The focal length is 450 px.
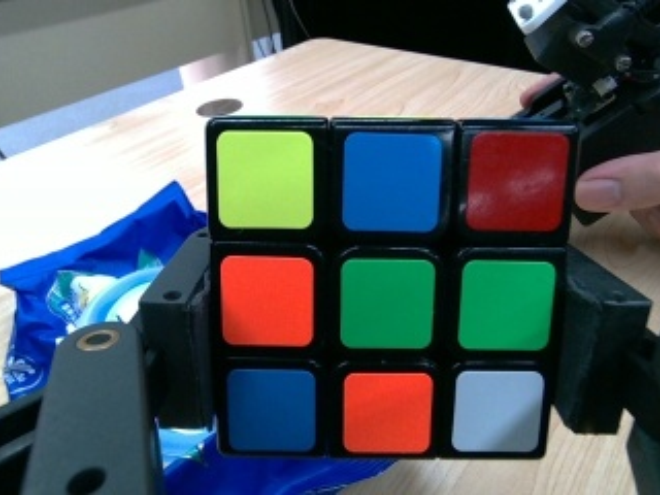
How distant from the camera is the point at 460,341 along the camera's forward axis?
0.080m

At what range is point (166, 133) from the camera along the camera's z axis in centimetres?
42.9

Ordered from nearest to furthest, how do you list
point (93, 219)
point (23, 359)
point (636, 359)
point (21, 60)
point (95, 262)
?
1. point (636, 359)
2. point (23, 359)
3. point (95, 262)
4. point (93, 219)
5. point (21, 60)

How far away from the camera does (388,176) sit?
0.077 m

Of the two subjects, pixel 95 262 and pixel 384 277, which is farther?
pixel 95 262

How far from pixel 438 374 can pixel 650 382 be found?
0.103 ft

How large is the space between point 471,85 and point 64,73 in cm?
139.7

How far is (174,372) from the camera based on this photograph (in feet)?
0.241

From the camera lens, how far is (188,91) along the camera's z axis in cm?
51.6

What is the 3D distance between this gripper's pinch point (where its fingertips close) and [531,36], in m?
0.146

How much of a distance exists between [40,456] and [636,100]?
23.0 cm

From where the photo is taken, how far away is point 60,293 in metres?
0.223

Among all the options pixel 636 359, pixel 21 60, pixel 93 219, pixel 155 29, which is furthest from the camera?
pixel 155 29

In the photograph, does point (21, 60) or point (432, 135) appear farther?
point (21, 60)

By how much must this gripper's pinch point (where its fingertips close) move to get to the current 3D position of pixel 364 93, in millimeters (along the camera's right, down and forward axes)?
(27, -169, 359)

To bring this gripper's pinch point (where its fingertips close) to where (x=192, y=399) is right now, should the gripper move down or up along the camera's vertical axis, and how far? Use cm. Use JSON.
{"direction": "down", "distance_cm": 1.9}

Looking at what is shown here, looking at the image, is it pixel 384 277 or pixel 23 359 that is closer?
pixel 384 277

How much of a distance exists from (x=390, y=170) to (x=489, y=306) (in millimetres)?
30

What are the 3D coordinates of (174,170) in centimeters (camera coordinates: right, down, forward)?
(-13.0, -6.5, 37.1)

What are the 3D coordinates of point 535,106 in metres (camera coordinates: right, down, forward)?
(0.120, -0.082, 0.261)

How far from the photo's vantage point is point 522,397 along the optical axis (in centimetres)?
8.0

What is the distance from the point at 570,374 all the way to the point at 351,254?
43mm

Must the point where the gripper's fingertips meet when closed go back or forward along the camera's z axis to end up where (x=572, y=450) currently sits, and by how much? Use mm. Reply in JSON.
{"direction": "forward", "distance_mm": 61}

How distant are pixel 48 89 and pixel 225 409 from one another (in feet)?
5.344

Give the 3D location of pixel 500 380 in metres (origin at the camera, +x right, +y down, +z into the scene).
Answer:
(0.030, 0.024, 0.080)

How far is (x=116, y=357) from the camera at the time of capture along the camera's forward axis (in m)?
0.065

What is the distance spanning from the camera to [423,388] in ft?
0.265
